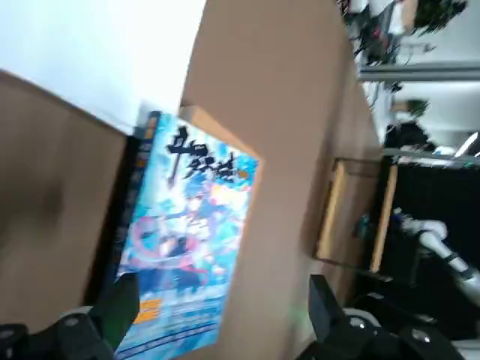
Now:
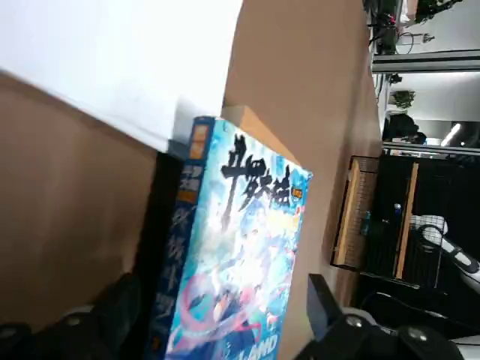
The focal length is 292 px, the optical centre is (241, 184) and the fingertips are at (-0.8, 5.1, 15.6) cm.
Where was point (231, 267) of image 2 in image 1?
[176, 218]
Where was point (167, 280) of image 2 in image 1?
[125, 218]
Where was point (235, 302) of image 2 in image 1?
[181, 246]
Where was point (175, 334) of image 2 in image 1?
[128, 253]
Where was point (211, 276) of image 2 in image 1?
[159, 221]
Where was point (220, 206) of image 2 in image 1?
[165, 172]
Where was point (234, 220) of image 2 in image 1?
[178, 185]
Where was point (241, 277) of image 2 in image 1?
[186, 229]
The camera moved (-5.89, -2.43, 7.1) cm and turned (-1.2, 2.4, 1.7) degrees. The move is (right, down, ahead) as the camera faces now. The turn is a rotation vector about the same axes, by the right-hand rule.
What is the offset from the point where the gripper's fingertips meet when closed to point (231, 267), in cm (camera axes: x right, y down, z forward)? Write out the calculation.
Match in image 1: (176, 218)
Lens distortion: small
With the camera's turn undone = (176, 218) rotated by (1.2, -2.4, -1.7) degrees = (164, 214)
Shift in x = 164 - 231 = -67 px
Pixels from centre = 164 - 241 = -77 px
Depth = (focal length · move right - pixels from centre · move ahead) / shift = (292 · (-5.89) - (-77) · 7.1) / (-67) = (-1719.88 - (-546.7)) / (-67) = -1173.18 / (-67) = 17.5 cm
Right of the camera = (x - centre x) · depth / focal length = (231 - 241) · 17.5 / 292 = -0.6 cm
Down from the camera = (y - centre y) · depth / focal length = (267 - 184) · 17.5 / 292 = 5.0 cm
From the fingertips = (right, down, depth) - fingertips = (-0.6, 5.0, 17.5) - (-0.8, 5.1, 15.6) = (0.2, -0.1, 1.9) cm
Between the fingers? no
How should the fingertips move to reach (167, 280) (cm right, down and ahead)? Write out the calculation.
Match in image 1: (125, 218)
Lens distortion: small
With the camera's turn undone = (125, 218) rotated by (1.2, -2.4, -1.7) degrees = (112, 216)
Shift in y = 216 - 280 = -64 px
Pixels from centre = 216 - 184 = 32 px
Depth = (focal length · move down - pixels from centre · move ahead) / shift = (292 · (-2.43) - 32 · 7.1) / (-64) = (-709.56 - 227.2) / (-64) = -936.76 / (-64) = 14.6 cm
Right of the camera = (x - centre x) · depth / focal length = (167 - 241) · 14.6 / 292 = -3.7 cm
Down from the camera = (y - centre y) · depth / focal length = (280 - 184) · 14.6 / 292 = 4.8 cm
From the fingertips = (right, down, depth) - fingertips = (-3.7, 4.8, 14.6) - (-0.8, 5.1, 15.6) = (-2.9, -0.3, -1.0) cm
Between the fingers? maybe
